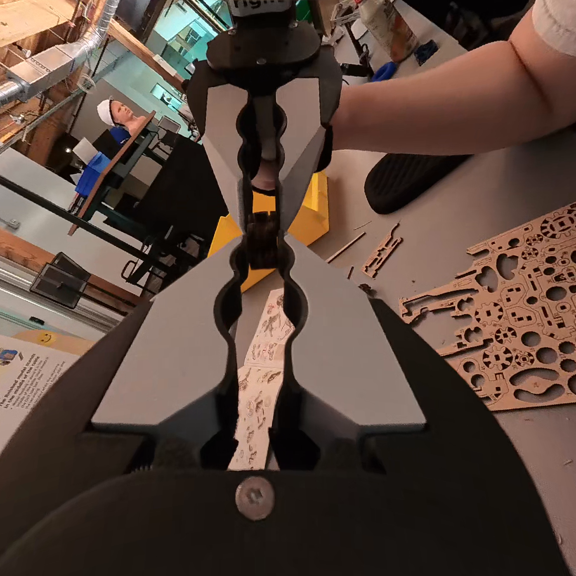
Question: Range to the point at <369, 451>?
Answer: 2.5 inches

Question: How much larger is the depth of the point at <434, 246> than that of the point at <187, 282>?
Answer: 12.0 inches

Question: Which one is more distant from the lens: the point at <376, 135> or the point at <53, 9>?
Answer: the point at <53, 9>

